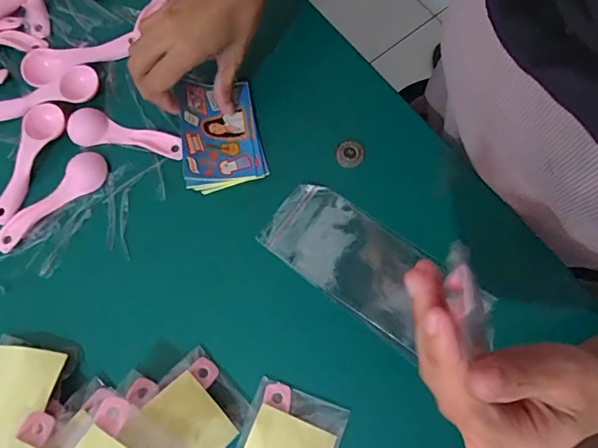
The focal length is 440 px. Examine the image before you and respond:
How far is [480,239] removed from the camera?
35.8 cm

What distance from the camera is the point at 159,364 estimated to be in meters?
0.349

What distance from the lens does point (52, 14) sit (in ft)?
1.406

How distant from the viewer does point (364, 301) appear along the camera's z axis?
1.171ft

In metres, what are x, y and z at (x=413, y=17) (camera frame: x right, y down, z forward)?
(0.329, -0.592, 1.273)

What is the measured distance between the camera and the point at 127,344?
1.159 feet

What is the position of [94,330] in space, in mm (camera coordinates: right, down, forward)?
(-164, 85, 357)

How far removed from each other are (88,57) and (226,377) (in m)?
0.315

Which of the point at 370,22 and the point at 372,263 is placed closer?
the point at 372,263

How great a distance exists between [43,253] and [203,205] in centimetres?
13.8

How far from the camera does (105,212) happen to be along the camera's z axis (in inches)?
14.99

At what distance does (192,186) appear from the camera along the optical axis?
0.373 metres

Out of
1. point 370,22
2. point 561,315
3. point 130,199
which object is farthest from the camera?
point 370,22

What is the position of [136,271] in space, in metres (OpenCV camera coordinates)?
(-0.136, 0.040, 0.371)

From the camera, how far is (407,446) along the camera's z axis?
1.045 ft

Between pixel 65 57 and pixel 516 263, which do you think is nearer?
pixel 516 263

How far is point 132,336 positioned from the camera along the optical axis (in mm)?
356

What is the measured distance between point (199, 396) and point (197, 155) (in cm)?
18.8

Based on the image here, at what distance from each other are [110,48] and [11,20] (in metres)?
0.106

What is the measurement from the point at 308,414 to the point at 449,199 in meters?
0.201

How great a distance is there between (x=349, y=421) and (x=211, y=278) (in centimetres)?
15.7

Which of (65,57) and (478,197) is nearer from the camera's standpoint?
(478,197)

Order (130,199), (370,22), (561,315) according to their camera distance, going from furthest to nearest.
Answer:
(370,22) > (130,199) > (561,315)
